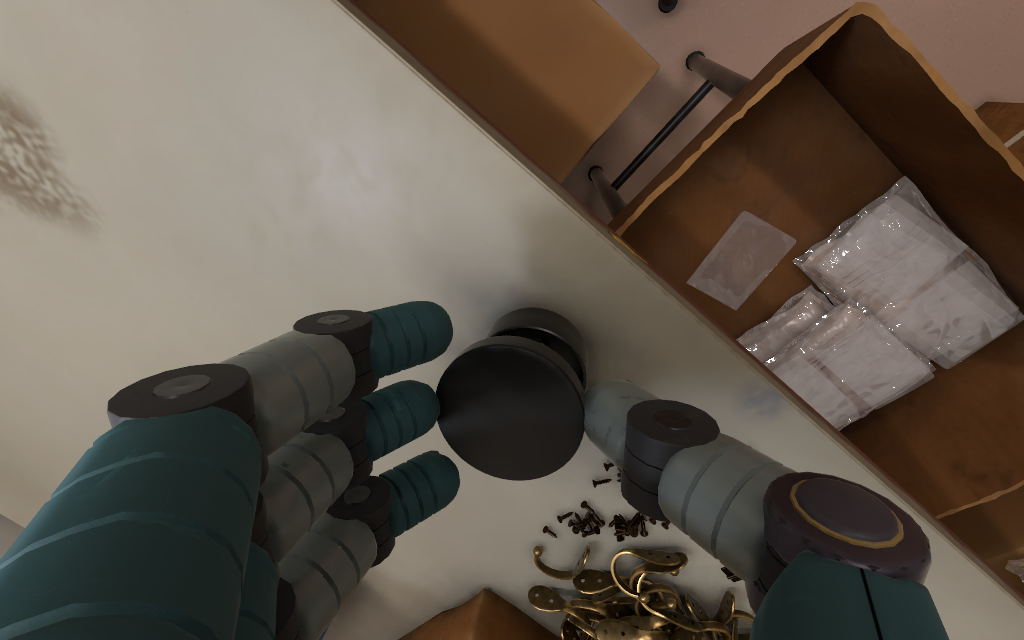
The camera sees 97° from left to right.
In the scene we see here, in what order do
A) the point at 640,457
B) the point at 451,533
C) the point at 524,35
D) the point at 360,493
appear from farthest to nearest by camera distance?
the point at 524,35 > the point at 451,533 > the point at 360,493 > the point at 640,457

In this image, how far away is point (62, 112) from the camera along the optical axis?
244 millimetres

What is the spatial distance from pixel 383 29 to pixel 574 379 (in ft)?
0.608

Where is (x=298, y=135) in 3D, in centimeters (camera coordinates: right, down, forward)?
(-10.6, -9.2, 22.6)

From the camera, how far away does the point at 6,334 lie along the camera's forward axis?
33.6 centimetres

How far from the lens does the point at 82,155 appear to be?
0.833 ft

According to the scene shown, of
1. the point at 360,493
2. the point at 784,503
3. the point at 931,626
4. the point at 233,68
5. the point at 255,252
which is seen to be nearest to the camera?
the point at 931,626

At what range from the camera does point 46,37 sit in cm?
22.7

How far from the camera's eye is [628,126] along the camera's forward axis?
87.1 cm

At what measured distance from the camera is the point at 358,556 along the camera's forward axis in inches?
6.38

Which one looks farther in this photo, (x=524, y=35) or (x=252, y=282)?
(x=524, y=35)

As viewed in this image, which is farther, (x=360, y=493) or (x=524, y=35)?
(x=524, y=35)

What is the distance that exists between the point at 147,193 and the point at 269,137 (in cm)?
9.1

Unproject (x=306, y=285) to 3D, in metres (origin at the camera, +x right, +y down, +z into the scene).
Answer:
(-0.120, -0.020, 0.266)

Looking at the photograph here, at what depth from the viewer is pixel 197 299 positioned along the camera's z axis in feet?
0.939

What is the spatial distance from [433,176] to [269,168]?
9.0cm

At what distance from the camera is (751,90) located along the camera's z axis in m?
0.305

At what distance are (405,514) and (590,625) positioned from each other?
22.9 cm

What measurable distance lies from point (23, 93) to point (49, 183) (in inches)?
1.91

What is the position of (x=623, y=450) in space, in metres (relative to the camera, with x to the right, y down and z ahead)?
(0.041, 0.048, 0.168)

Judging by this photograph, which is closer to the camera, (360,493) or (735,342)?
(360,493)

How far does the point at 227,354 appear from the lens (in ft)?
0.994

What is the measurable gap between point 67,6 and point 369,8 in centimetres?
25.4
